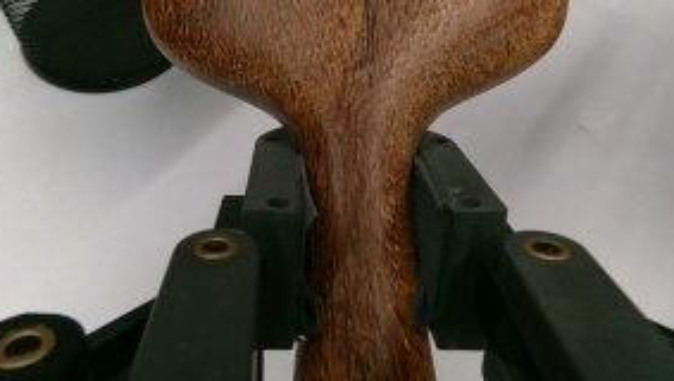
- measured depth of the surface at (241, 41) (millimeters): 84
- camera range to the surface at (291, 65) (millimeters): 84
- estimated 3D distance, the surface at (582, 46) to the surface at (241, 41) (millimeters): 252
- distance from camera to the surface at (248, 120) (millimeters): 234
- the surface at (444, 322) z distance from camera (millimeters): 80
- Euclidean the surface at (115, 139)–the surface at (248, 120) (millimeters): 59
